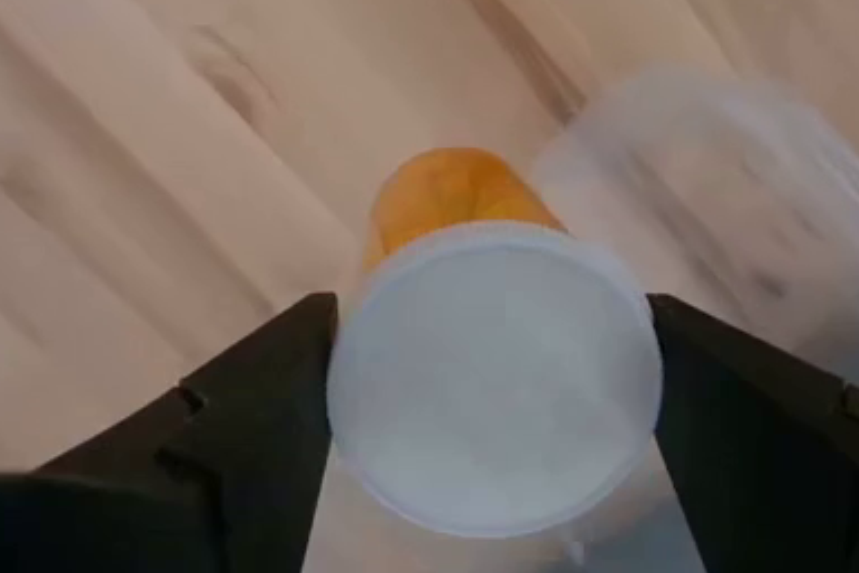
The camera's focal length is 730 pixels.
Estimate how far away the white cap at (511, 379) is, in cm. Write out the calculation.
Physical size: about 4.3 cm
Opposite edges: (329, 379), (661, 379)
Apparent size = 661 - 329 = 332 px
Depth = focal length * physical size / apparent size = 730 * 4.3 / 332 = 9.5 cm
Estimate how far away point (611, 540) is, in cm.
31.0
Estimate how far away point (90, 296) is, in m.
0.285
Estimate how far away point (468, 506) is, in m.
0.097
